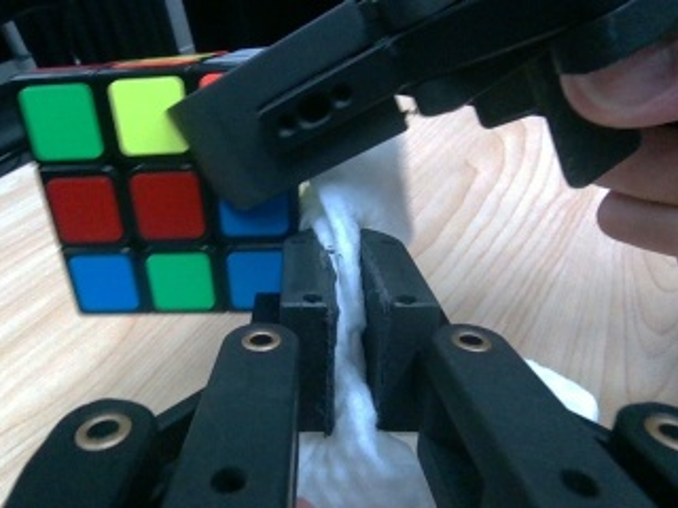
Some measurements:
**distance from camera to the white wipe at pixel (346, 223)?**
I'd estimate 11.6 centimeters.

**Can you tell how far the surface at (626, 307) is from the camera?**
Looks like 22.7 centimeters.

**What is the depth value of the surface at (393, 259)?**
That's 11.0 centimeters.

